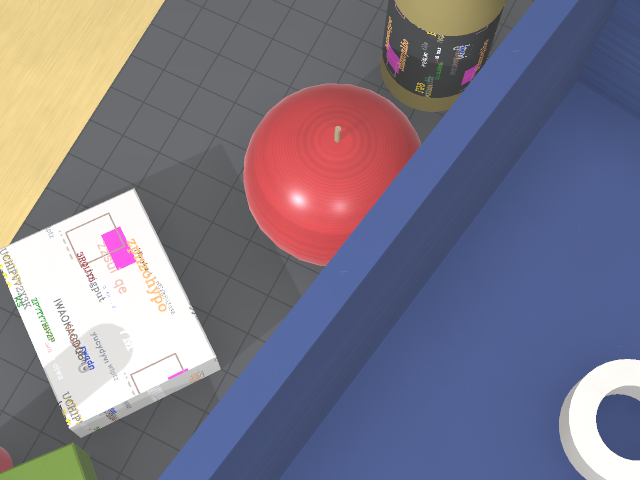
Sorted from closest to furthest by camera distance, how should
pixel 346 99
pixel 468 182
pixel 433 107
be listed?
pixel 468 182 → pixel 346 99 → pixel 433 107

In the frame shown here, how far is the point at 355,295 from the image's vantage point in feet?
1.06

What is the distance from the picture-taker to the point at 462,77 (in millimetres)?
495

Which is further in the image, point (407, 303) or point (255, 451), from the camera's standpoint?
point (407, 303)

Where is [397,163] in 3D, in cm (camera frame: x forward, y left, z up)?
(44.1, -3.2, 3.2)

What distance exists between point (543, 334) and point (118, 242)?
0.641 ft

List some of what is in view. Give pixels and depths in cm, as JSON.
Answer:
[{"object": "box", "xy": [106, 313], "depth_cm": 46.0}]

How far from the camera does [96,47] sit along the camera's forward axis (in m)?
1.27

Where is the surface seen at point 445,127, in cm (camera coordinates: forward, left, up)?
(33.3, -3.9, 3.5)

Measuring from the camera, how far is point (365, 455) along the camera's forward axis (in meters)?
0.46

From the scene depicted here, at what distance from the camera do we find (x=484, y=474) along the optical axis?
0.46m

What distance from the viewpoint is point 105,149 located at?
515 millimetres

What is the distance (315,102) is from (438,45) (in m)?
0.06

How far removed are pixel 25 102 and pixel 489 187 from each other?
0.89 metres

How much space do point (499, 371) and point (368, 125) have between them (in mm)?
128

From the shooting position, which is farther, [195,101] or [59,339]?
[195,101]

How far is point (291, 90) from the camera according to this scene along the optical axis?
1.728 ft

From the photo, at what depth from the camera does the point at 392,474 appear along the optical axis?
0.46 meters
